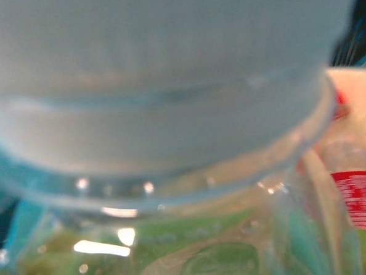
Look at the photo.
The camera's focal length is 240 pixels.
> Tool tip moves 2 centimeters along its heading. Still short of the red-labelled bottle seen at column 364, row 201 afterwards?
Yes.
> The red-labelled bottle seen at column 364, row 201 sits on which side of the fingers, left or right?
right
